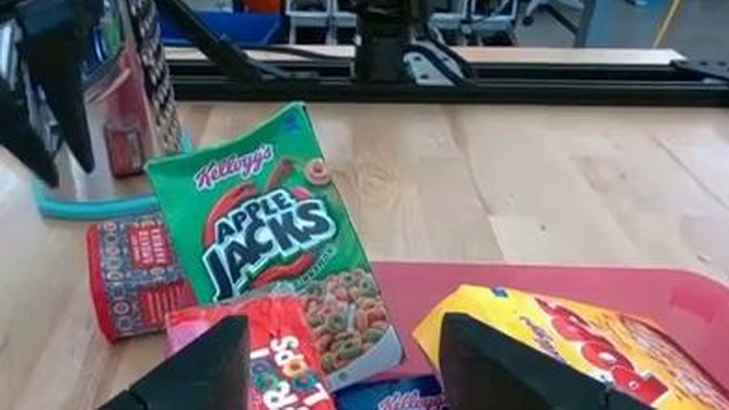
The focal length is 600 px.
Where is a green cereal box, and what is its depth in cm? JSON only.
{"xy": [258, 223], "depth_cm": 25.3}
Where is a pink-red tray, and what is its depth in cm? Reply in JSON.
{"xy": [692, 305], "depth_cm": 28.4}
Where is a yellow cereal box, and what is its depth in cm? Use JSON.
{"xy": [605, 342], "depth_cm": 24.3}
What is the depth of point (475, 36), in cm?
209.6
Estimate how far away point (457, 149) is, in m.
0.535
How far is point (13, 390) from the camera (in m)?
0.314
